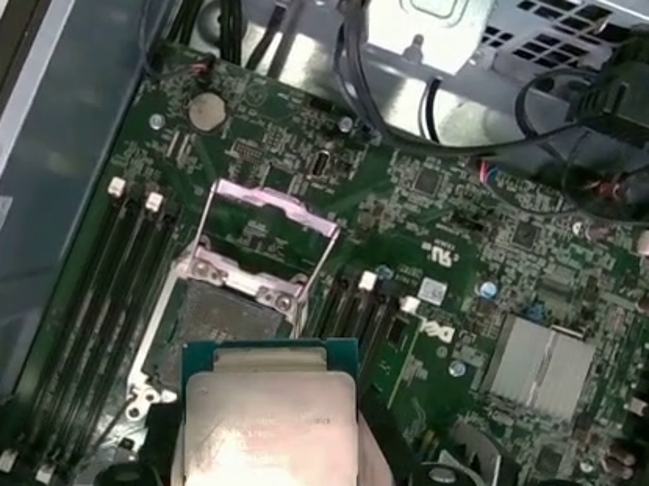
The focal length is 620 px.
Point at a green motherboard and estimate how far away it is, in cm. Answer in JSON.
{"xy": [494, 319], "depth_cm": 32.5}
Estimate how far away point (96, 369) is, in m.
0.323
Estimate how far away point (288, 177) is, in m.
0.331
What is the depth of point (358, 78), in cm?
28.0
